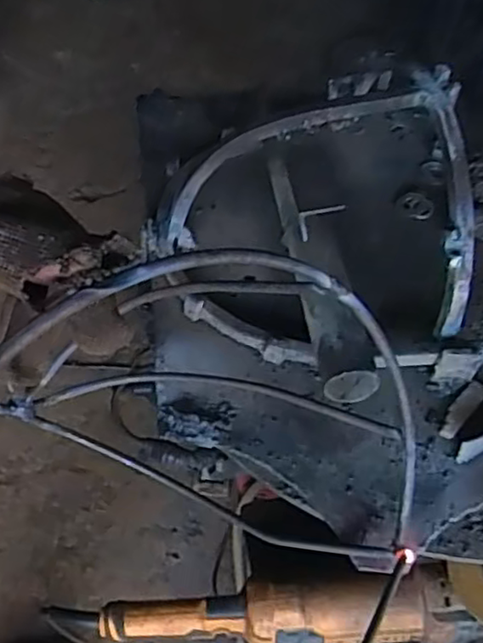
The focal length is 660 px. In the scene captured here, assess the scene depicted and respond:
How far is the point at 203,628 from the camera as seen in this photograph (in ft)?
1.969

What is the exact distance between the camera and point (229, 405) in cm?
39.9

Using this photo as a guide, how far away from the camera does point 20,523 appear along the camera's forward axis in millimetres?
1203

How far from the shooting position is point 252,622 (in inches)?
23.14

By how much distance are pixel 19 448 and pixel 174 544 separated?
1.165ft

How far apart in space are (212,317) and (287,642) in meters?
0.321

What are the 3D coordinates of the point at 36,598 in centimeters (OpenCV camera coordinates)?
(-34.9, 46.7, 113.7)

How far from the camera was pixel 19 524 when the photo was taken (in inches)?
47.32

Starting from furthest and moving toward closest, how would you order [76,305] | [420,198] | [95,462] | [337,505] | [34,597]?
[95,462] → [34,597] → [420,198] → [337,505] → [76,305]

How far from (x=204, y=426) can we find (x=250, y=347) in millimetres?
66

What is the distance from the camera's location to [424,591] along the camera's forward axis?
589mm

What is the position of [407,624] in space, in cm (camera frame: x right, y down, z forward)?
(14.0, 25.6, 59.2)

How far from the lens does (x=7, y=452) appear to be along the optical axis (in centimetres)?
127.8

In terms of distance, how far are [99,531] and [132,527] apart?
0.059 metres

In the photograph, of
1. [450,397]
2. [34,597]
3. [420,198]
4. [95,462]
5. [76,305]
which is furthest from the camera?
[95,462]

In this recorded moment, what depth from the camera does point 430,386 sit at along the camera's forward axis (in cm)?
42.0

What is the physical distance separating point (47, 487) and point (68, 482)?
0.040 m

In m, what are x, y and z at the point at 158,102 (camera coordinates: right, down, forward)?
(-0.074, -0.196, 0.572)

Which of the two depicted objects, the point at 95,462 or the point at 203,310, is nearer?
the point at 203,310

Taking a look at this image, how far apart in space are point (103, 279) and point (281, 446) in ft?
0.728

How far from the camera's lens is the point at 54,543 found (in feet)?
3.879

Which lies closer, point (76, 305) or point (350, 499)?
point (76, 305)

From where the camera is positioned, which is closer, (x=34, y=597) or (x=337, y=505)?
(x=337, y=505)
